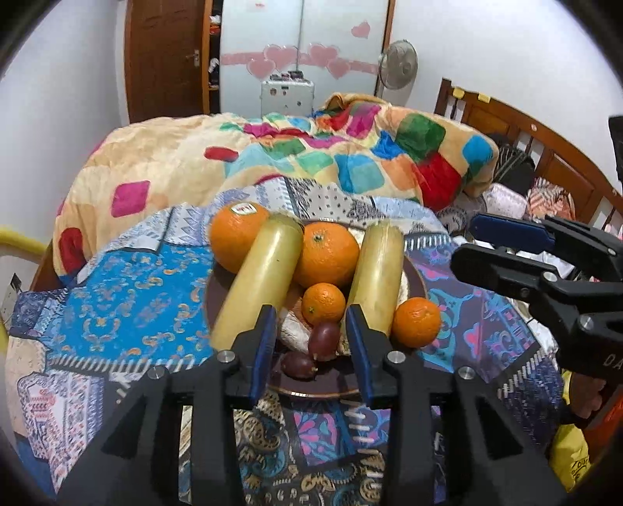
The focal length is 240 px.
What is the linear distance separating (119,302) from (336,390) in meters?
0.218

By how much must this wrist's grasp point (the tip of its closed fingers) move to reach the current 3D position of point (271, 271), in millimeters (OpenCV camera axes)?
(-26, -21, 20)

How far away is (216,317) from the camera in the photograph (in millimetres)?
172

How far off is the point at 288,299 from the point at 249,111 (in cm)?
190.2

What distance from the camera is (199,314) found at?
19.0 centimetres

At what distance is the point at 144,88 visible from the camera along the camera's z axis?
1.491 meters

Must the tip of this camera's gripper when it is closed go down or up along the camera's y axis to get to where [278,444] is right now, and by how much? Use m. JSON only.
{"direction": "down", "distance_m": 0.093}

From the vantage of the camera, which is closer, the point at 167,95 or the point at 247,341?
the point at 247,341

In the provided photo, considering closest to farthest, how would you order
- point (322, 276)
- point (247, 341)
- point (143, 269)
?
1. point (247, 341)
2. point (322, 276)
3. point (143, 269)

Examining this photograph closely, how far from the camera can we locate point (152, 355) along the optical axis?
0.151 meters

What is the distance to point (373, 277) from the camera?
0.538ft

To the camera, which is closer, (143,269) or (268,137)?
(143,269)

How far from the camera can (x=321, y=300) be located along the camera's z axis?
0.546 ft

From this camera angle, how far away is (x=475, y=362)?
0.540ft

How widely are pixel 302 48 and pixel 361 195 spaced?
5.719 feet

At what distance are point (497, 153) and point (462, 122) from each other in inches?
37.36

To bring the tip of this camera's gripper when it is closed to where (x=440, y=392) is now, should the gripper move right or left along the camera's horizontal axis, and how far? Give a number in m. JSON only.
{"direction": "right", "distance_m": 0.042}

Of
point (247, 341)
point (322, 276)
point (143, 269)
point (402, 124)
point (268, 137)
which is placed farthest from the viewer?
point (268, 137)

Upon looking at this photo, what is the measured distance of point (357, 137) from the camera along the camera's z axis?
0.761 meters

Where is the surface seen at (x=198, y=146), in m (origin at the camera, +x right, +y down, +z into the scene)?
(-0.285, -0.261, 0.509)

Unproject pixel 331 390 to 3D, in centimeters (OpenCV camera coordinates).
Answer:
(1.2, 9.0, 13.4)

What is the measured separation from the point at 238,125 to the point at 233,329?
798mm

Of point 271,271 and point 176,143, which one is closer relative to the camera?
point 271,271

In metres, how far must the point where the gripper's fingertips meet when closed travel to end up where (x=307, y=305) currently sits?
0.037

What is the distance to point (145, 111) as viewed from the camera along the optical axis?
5.449 ft

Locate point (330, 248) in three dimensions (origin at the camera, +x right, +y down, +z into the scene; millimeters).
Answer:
(14, -2, 186)

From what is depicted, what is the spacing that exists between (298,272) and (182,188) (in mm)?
342
